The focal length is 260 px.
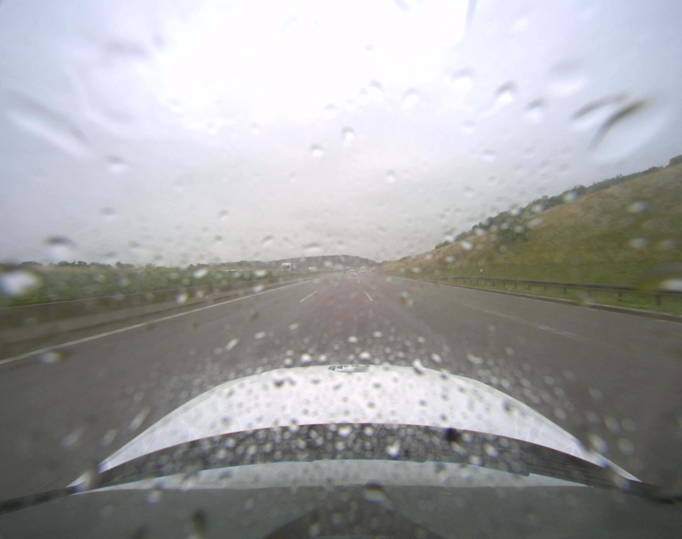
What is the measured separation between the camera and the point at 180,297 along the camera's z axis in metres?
11.2

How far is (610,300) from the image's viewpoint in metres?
10.8

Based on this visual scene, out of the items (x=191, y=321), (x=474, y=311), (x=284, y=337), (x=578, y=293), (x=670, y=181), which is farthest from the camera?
(x=670, y=181)

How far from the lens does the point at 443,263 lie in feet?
141

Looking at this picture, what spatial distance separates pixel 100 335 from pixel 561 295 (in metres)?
18.2

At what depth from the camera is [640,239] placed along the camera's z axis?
577 inches

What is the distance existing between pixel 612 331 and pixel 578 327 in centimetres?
60

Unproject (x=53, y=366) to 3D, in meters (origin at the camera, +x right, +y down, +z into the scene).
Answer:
(-4.83, 1.61, 4.21)

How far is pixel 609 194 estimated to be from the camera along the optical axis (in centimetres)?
2328

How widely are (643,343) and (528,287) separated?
12775mm

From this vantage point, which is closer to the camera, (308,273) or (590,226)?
(590,226)

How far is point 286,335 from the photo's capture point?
19.6 ft

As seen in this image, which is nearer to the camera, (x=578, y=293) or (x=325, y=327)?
(x=325, y=327)

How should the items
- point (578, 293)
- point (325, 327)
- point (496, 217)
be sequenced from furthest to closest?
point (496, 217), point (578, 293), point (325, 327)

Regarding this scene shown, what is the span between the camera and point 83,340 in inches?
232

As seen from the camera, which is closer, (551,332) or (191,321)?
(551,332)

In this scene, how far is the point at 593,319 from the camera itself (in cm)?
746

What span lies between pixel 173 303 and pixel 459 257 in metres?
37.7

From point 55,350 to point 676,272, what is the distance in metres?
21.5

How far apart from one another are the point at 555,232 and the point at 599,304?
56.9ft

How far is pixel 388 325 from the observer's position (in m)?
6.92

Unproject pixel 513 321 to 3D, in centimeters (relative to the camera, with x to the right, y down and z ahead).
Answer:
(485, 151, 737)

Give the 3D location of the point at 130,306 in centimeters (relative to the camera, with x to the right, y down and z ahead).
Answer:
(-731, 129, 866)
